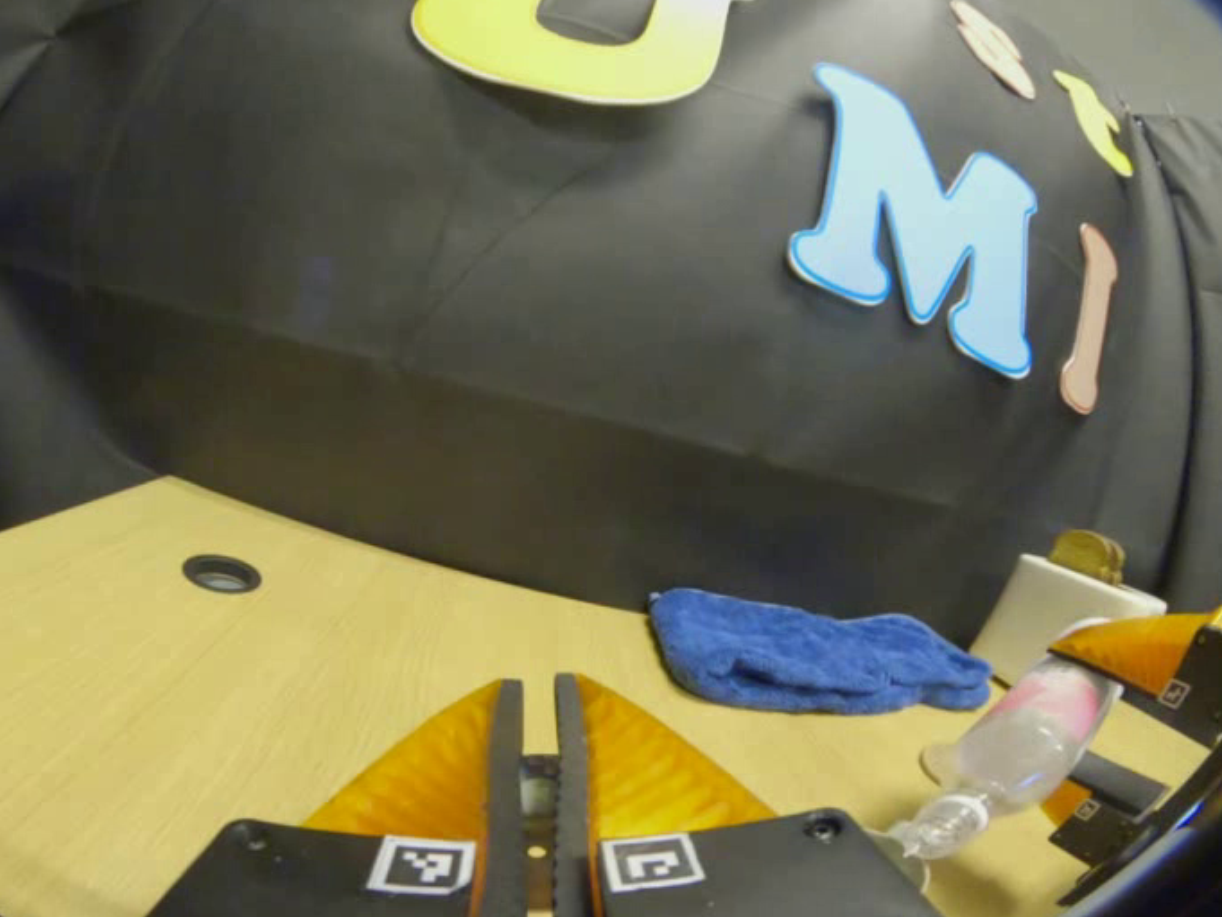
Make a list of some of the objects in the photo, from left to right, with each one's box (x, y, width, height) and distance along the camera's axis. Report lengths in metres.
1. blue towel: [651, 589, 340, 125], 0.381 m
2. blue letter M: [788, 65, 249, 314], 0.454 m

